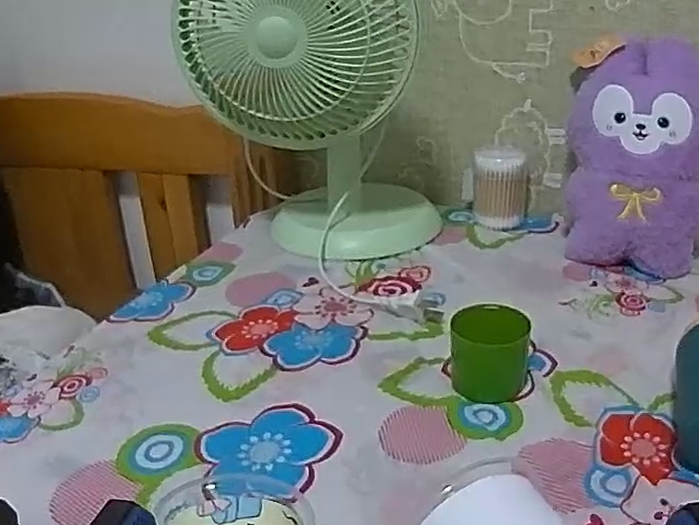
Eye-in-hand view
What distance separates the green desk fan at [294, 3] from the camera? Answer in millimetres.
About 480mm.

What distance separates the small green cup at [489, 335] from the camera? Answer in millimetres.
About 448mm.

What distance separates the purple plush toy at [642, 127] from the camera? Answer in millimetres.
About 556mm.

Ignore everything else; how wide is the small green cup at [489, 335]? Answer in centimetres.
About 4.9cm.

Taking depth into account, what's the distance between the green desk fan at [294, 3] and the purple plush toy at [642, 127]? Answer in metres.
I'd say 0.314m.

